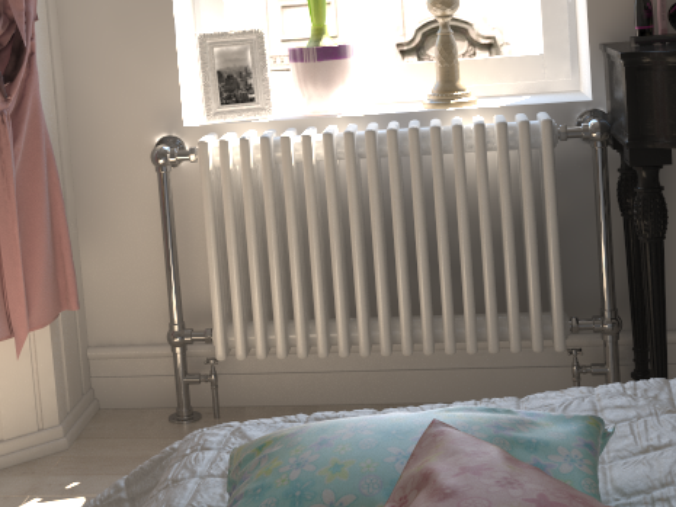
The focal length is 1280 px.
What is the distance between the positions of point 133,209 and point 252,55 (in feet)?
1.57

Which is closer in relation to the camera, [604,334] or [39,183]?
[39,183]

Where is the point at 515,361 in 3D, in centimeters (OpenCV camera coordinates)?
(41, 25, 311)

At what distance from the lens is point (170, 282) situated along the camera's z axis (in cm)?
304

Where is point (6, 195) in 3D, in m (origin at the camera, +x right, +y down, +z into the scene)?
(-0.72, -0.12, 2.72)

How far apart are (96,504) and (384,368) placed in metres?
1.63

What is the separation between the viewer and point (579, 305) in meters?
3.08

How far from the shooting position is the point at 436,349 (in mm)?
3119

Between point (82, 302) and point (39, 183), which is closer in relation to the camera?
point (39, 183)

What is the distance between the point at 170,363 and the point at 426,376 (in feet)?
2.03

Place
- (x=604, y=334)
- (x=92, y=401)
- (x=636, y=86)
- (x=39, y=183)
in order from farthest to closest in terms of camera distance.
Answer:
(x=92, y=401)
(x=604, y=334)
(x=39, y=183)
(x=636, y=86)

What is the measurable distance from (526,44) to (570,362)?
2.54ft

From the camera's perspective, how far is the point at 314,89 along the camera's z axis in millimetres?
3063

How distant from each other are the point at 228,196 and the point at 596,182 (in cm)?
81

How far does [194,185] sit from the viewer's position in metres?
3.10

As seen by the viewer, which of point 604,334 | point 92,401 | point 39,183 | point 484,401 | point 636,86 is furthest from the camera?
point 92,401

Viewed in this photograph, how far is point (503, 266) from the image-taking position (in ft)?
9.86

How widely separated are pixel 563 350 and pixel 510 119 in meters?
0.53

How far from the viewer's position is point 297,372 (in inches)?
125

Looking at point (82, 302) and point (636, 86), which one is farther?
point (82, 302)

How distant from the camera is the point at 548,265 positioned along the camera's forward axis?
2.95 m

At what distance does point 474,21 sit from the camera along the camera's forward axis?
3212mm

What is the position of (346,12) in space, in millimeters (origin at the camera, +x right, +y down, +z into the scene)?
(24, -609, 3230)
